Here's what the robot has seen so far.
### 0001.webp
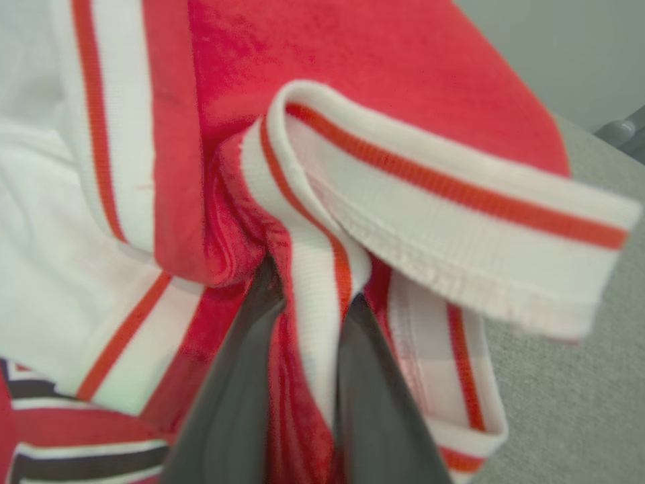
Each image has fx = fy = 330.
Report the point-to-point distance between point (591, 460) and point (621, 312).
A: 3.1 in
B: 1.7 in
A
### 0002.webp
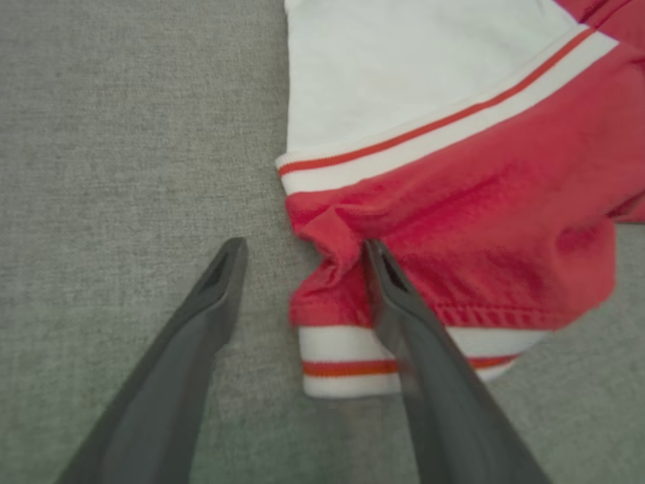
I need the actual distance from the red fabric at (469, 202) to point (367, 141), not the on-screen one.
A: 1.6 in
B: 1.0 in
A
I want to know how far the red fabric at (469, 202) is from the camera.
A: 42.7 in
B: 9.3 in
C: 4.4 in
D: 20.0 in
C
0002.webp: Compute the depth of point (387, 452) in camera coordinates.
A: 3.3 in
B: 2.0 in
A
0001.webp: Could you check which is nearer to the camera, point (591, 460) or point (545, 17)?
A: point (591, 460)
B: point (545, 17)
A
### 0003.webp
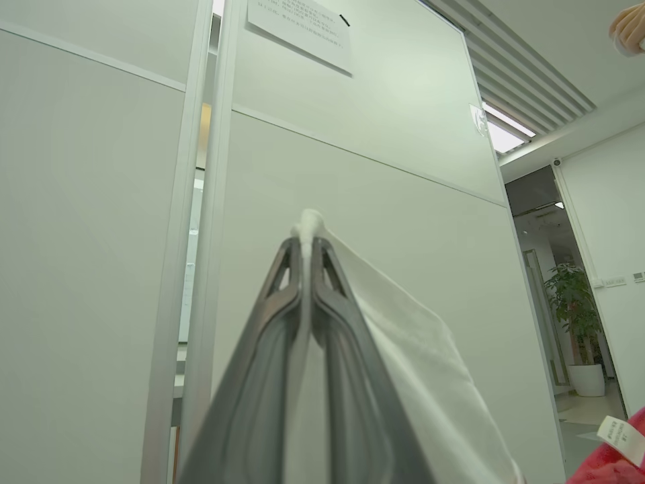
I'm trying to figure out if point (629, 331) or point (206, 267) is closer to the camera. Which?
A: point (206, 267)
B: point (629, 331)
A
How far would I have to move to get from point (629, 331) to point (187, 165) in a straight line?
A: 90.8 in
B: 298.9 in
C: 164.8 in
C
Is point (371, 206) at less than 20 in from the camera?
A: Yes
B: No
B
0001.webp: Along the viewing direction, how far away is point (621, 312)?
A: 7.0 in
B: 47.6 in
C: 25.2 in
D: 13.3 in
A
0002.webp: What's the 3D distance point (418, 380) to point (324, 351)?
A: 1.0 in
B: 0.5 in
A
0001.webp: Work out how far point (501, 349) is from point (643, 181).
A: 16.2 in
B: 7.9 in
B
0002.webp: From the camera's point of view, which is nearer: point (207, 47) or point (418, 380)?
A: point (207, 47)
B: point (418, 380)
B
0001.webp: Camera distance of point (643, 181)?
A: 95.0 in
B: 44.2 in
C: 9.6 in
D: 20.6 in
C
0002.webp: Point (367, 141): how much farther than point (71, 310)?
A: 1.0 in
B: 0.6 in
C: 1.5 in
C
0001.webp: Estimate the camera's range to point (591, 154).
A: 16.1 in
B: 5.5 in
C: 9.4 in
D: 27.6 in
C
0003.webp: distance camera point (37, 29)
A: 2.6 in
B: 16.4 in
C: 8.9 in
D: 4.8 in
B
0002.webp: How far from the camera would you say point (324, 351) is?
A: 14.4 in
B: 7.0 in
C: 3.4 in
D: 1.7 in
C
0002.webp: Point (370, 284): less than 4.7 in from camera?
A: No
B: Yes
B
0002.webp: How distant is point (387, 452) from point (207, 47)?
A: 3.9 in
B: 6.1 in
B
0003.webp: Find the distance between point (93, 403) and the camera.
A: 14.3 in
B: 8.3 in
A
